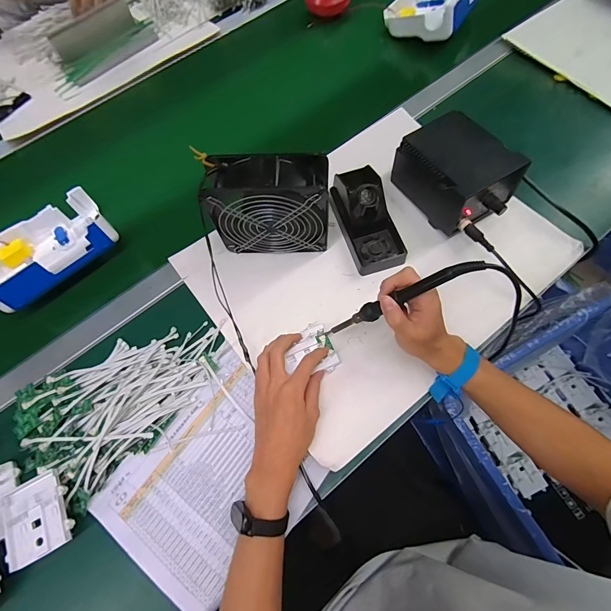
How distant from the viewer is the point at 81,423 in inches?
16.57

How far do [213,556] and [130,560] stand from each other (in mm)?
93

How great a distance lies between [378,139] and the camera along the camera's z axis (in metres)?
0.597

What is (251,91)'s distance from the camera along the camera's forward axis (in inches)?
27.56

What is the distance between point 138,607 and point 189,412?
0.662 ft

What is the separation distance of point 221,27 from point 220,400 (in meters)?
0.752

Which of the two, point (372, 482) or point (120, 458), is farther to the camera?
point (372, 482)

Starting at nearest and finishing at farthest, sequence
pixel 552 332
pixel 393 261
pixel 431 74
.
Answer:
pixel 393 261, pixel 552 332, pixel 431 74

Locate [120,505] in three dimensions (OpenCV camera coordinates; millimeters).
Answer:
(-219, 237, 408)

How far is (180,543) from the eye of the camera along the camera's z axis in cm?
39.1

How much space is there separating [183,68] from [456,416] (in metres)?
0.806

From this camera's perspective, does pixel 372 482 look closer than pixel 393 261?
No

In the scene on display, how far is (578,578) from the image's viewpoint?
31.4 cm

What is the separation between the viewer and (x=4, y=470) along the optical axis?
1.355ft

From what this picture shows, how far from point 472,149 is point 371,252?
191mm

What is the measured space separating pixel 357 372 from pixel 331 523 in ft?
1.138

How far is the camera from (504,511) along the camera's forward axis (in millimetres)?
522

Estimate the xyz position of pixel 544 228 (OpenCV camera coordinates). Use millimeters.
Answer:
(355, -114, 510)

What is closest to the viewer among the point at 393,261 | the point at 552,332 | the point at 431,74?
the point at 393,261

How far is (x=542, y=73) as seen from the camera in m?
0.616

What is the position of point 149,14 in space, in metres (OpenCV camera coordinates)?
(-0.327, -0.609, 0.721)

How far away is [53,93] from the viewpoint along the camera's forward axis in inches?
26.20

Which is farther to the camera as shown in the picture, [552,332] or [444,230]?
[552,332]
